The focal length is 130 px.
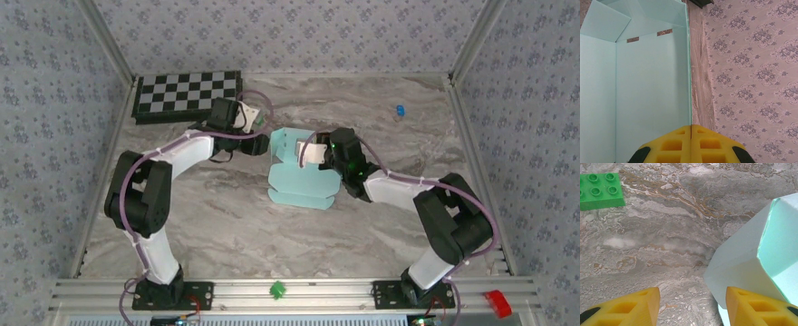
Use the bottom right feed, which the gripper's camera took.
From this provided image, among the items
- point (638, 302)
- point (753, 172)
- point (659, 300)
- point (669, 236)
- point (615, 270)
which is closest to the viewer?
point (638, 302)

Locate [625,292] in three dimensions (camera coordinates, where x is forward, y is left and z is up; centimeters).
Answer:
(14.7, 7.2, -5.3)

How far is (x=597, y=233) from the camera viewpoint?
15.1cm

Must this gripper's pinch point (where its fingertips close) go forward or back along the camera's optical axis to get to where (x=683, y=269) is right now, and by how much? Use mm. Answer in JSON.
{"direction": "forward", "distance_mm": 76}

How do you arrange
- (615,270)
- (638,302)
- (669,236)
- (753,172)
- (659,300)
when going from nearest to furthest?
(638,302) < (659,300) < (615,270) < (669,236) < (753,172)

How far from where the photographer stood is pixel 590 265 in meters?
0.14

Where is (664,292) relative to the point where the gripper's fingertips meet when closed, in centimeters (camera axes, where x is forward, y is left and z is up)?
(6.4, 3.2, -2.2)

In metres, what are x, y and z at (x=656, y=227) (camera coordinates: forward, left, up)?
(0.170, 0.043, 0.021)

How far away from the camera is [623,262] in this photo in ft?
0.50

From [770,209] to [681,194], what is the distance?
0.13m

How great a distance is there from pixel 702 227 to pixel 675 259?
0.06 metres

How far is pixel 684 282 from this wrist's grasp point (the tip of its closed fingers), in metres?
0.07

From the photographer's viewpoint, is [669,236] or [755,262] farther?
[669,236]

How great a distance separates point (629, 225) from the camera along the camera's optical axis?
0.530 ft

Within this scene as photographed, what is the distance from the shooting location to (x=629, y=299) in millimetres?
71

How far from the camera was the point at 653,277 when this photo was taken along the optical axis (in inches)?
6.19

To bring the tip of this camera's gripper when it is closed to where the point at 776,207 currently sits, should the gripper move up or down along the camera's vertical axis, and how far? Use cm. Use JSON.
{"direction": "up", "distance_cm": 6.0}

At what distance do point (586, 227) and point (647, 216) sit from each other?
69mm

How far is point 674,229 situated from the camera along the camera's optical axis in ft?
0.58

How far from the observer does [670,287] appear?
160 mm

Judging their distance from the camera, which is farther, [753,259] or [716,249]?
[716,249]

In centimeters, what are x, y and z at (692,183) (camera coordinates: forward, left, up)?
(19.7, -0.3, 9.1)

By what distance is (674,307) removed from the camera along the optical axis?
0.16 meters

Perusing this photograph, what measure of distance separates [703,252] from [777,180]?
0.679 ft

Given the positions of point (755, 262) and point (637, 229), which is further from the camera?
point (637, 229)

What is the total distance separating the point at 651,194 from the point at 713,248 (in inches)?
4.37

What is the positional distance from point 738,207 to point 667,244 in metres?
0.13
